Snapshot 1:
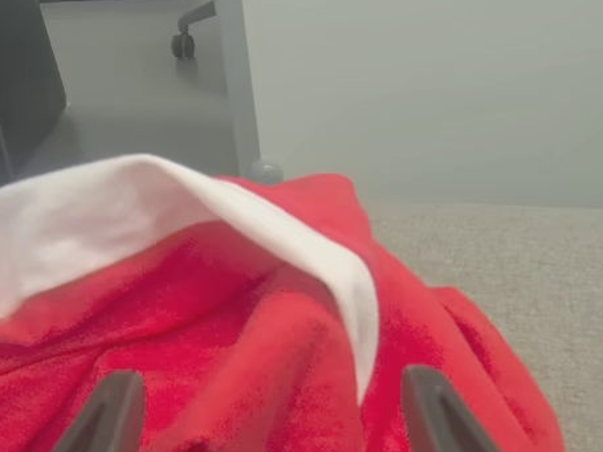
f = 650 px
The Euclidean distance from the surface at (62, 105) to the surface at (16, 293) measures 166.3 cm.
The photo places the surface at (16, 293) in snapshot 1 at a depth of 13.9 cm.
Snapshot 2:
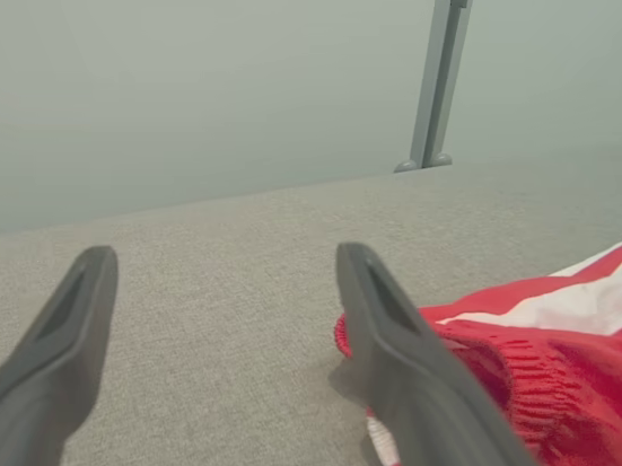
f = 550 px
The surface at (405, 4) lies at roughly 77.4 cm from the camera.
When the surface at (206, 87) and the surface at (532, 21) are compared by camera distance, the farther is the surface at (532, 21).
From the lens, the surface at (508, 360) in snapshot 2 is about 22.5 cm away.
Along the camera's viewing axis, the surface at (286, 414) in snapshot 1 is 11.6 cm out.
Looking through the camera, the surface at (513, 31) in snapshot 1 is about 59.4 cm away.
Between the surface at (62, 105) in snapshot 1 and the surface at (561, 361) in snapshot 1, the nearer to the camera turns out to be the surface at (561, 361) in snapshot 1.
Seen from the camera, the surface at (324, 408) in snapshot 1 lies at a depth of 11.9 cm.
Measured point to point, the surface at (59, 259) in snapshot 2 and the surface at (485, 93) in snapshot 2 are 74.5 cm apart.
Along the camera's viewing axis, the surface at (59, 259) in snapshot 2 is 35.2 cm out.
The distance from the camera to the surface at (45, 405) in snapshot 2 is 6.7 cm.
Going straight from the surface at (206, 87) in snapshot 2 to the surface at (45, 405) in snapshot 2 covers 67.1 cm.
